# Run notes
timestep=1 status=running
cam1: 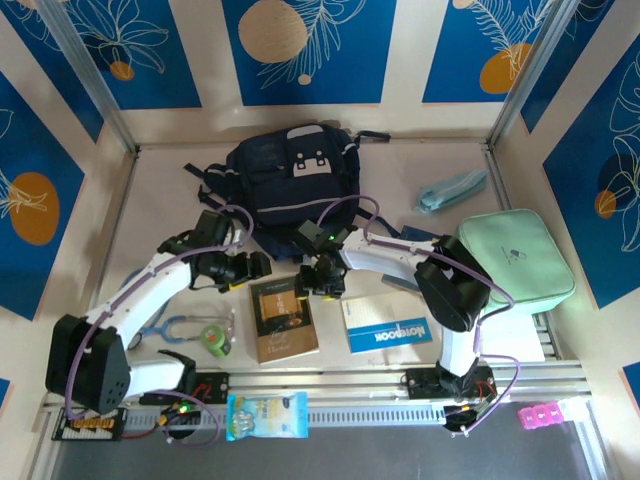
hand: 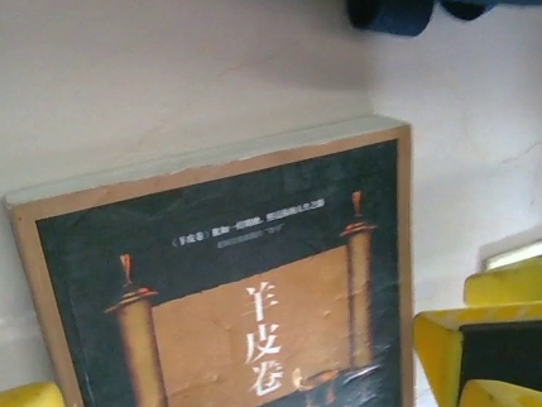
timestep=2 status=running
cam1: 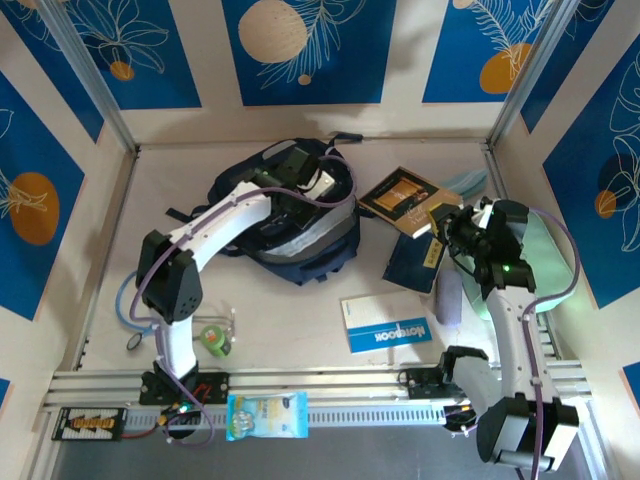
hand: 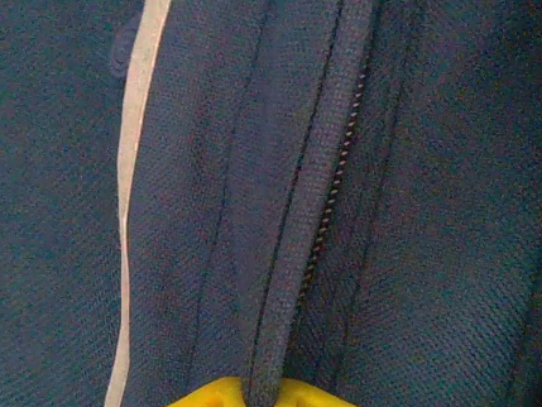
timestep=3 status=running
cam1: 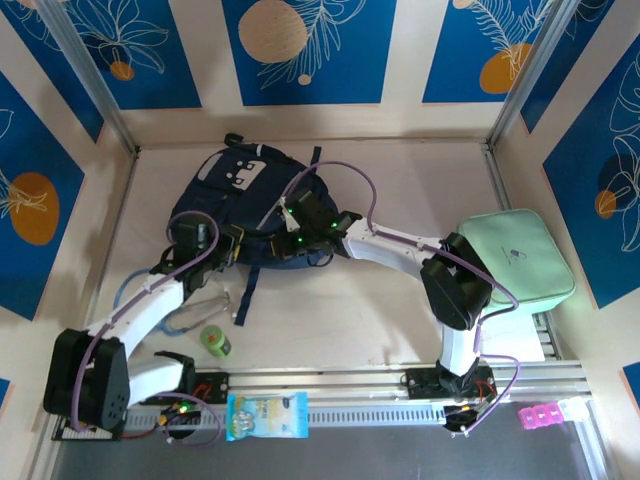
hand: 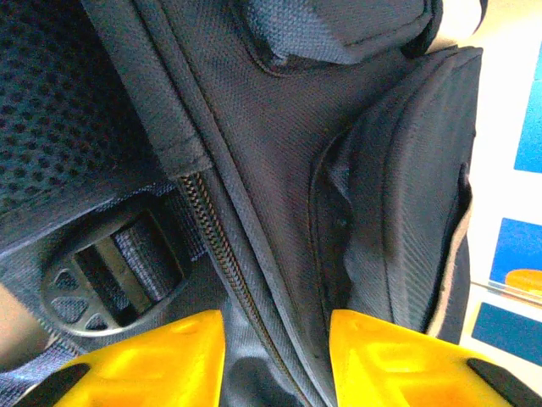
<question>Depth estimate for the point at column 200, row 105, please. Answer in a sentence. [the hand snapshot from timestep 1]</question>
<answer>The point at column 200, row 105 has a depth from the camera of 6.6 inches.</answer>
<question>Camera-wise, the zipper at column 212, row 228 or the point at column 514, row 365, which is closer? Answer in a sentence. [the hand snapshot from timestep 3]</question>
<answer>Comparing the zipper at column 212, row 228 and the point at column 514, row 365, the smaller distance from the camera belongs to the zipper at column 212, row 228.</answer>
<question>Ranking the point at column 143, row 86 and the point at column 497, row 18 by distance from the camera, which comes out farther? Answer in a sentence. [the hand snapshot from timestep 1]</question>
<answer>Comparing the point at column 143, row 86 with the point at column 497, row 18, the object at greater depth is the point at column 497, row 18.</answer>
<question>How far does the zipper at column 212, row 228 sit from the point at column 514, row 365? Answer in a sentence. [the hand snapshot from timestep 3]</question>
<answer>The direct distance between the point at column 514, row 365 and the zipper at column 212, row 228 works out to 34.8 inches.</answer>
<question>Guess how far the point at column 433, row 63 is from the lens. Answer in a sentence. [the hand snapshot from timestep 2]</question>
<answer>From where the picture was taken, the point at column 433, row 63 is about 4.2 inches away.</answer>
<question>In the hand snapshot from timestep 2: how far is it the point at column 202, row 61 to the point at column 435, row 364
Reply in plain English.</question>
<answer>Straight-line distance, the point at column 202, row 61 to the point at column 435, row 364: 3.3 inches.</answer>
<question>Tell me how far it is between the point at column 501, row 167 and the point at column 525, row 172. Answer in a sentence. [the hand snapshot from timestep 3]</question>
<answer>Measured point to point, the point at column 501, row 167 and the point at column 525, row 172 are 1.3 inches apart.</answer>
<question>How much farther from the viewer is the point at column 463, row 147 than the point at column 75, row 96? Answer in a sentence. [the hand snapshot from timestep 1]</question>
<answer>The front-to-back separation from the point at column 75, row 96 back to the point at column 463, row 147 is 4.0 inches.</answer>
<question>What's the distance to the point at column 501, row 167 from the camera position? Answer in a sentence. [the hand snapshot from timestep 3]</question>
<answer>From the look of it, the point at column 501, row 167 is 21.7 inches from the camera.</answer>
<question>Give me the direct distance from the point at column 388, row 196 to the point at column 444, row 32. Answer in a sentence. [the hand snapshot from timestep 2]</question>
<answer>The estimated distance from the point at column 444, row 32 to the point at column 388, row 196 is 1.4 inches.</answer>
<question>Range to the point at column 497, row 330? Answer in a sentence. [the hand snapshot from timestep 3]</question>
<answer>The image puts the point at column 497, row 330 at a depth of 29.7 inches.</answer>
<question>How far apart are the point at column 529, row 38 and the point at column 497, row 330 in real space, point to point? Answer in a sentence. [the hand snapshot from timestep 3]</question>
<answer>Taking depth into account, the point at column 529, row 38 and the point at column 497, row 330 are 25.2 inches apart.</answer>
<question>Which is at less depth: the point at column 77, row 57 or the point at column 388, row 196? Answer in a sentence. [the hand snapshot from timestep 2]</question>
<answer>Of the point at column 388, row 196 and the point at column 77, row 57, the one nearer the lens is the point at column 388, row 196.</answer>
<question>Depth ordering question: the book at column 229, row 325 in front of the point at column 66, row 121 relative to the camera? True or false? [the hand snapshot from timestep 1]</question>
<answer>false</answer>
